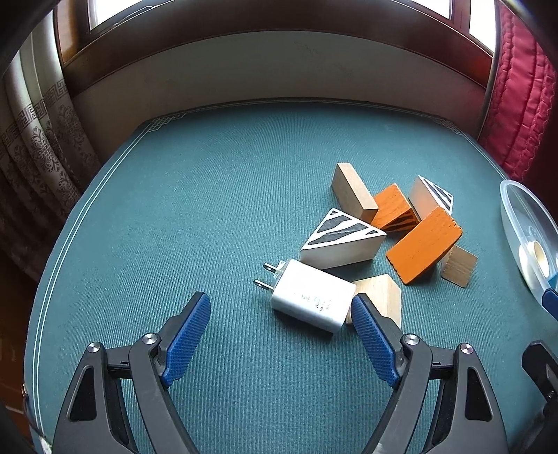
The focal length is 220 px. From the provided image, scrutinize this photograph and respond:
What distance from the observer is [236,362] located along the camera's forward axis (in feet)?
0.362

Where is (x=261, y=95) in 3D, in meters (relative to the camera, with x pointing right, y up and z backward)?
(-0.036, 0.290, -0.374)

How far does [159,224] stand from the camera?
0.179m

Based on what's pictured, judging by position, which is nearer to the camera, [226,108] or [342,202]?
[342,202]

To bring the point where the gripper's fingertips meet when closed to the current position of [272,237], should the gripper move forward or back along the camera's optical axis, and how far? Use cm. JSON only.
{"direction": "forward", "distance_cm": 3.5}

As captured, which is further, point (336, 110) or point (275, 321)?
point (336, 110)

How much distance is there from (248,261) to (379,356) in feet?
0.356

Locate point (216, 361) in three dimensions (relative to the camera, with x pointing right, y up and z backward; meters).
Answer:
(-0.038, -0.076, -0.110)

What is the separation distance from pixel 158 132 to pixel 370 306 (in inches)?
16.12

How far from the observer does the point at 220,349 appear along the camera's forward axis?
0.115m

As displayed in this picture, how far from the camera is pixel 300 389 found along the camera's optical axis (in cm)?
10.0

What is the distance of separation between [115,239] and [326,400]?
22.4 centimetres

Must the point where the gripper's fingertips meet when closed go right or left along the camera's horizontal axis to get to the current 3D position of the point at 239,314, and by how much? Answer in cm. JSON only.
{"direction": "left", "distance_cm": 2.5}

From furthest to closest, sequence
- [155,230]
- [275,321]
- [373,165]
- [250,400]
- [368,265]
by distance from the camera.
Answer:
[373,165] > [155,230] > [368,265] > [275,321] > [250,400]

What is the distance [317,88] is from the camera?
36.2cm

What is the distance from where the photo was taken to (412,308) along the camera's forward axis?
124 mm

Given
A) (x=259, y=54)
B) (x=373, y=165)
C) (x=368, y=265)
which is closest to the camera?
(x=368, y=265)

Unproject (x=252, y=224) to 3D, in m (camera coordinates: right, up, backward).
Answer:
(-0.022, 0.010, -0.174)

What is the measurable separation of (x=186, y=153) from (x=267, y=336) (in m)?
0.247

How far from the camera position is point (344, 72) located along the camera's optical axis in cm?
32.8

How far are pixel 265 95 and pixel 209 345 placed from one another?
1.448 feet

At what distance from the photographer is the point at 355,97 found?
1.224 feet

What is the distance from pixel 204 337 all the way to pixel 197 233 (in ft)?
0.282

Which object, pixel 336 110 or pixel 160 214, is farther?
pixel 336 110

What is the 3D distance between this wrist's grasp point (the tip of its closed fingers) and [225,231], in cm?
7.1

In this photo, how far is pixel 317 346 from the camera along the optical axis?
0.115 meters

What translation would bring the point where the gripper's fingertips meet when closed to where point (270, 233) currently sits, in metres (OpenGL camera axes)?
(-0.007, 0.038, -0.037)
